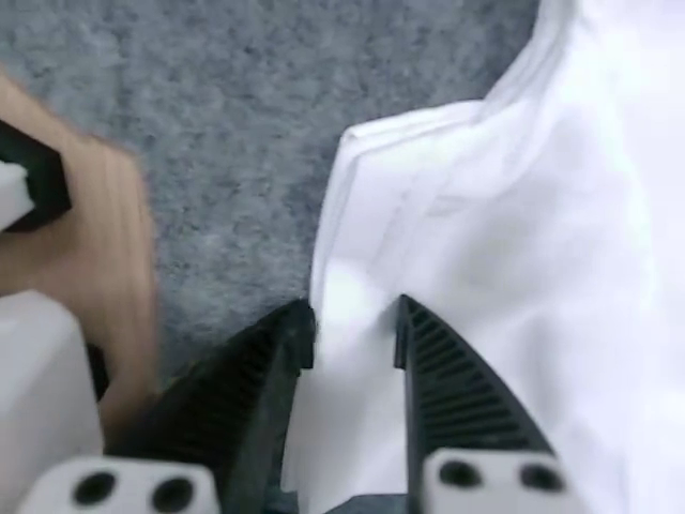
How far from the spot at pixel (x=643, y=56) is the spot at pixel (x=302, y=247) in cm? 7.7cm.
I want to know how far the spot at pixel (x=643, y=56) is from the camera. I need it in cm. 9.0cm.
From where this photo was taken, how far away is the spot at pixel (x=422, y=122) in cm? 9.8cm.
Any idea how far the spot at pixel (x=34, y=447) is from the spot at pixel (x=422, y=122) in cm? 8.9cm.
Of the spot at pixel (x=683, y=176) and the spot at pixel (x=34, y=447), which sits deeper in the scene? The spot at pixel (x=683, y=176).
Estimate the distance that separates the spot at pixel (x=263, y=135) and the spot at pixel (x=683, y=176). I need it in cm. 8.7cm.
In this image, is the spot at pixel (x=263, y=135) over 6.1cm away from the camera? Yep.
